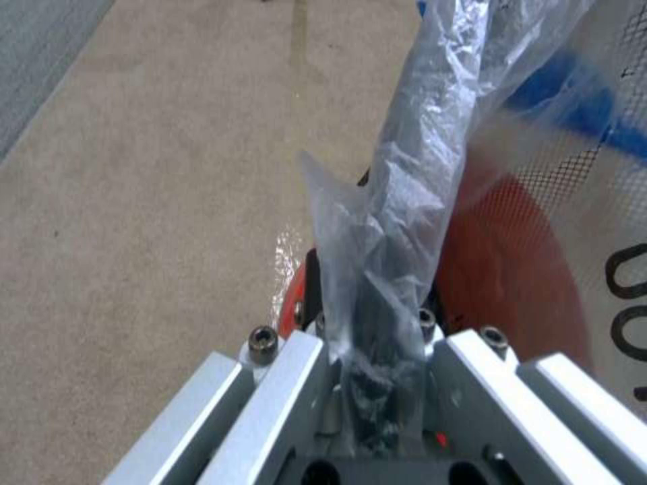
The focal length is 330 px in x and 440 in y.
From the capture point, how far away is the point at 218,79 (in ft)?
2.515

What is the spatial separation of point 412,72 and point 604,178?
0.126 meters

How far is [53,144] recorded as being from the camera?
24.71 inches

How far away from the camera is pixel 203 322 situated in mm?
467

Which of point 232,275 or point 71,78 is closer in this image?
point 232,275

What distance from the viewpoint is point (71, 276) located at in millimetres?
490

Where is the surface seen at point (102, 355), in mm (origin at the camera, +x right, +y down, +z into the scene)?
(-296, 115, 435)

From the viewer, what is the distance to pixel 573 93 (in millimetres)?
154

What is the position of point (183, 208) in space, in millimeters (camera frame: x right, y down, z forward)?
(-243, -42, 567)

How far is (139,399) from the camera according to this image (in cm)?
41.0

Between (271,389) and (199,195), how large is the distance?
559mm

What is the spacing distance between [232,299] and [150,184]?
24.9 cm

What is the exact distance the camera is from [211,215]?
564mm

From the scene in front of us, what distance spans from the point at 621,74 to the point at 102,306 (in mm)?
569

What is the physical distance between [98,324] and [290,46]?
0.660 meters

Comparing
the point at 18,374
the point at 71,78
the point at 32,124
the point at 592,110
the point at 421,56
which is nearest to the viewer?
the point at 421,56

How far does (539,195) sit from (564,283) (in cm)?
4.4

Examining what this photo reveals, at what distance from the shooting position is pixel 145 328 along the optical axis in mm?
457

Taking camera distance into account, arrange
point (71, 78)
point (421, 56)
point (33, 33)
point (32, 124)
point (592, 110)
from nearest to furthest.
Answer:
point (421, 56)
point (592, 110)
point (32, 124)
point (71, 78)
point (33, 33)

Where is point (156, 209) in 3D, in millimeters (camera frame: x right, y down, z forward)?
(-289, -40, 564)

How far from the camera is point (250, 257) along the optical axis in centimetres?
52.6

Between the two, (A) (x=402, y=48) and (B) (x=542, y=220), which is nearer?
(B) (x=542, y=220)
